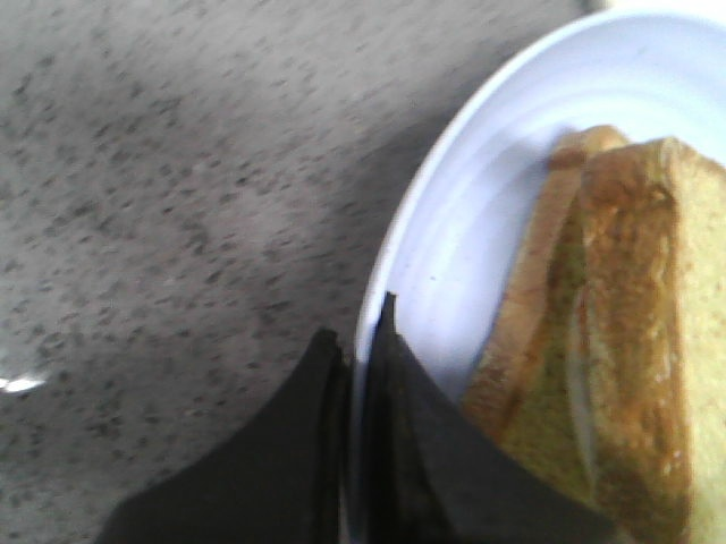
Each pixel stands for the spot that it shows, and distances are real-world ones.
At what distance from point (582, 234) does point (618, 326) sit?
0.028 m

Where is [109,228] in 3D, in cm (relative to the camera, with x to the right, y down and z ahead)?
(-6.5, -0.5, 14.4)

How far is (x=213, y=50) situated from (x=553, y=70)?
10.1 cm

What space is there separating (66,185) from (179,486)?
0.342 feet

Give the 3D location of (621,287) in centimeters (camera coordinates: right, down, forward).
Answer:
(6.1, 1.0, 13.3)

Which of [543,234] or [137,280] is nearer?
[137,280]

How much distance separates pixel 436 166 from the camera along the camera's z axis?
0.482 feet

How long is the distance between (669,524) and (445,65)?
13.5 centimetres

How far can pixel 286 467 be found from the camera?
0.226ft

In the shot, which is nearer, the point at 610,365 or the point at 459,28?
the point at 610,365

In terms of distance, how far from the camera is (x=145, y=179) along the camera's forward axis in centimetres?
14.7

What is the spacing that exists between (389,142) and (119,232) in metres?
0.080

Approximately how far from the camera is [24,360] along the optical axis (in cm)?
13.6

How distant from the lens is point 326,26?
0.542ft

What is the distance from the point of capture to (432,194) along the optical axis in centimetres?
16.0

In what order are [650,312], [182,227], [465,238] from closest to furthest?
[650,312] < [182,227] < [465,238]

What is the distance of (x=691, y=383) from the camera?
0.125 m

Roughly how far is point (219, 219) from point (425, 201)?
0.189ft

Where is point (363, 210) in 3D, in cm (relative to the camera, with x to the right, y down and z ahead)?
(0.0, -1.1, 16.6)

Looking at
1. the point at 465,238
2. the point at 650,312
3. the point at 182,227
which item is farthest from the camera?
the point at 465,238

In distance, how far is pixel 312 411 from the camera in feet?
0.280

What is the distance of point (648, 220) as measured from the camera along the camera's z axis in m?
0.133
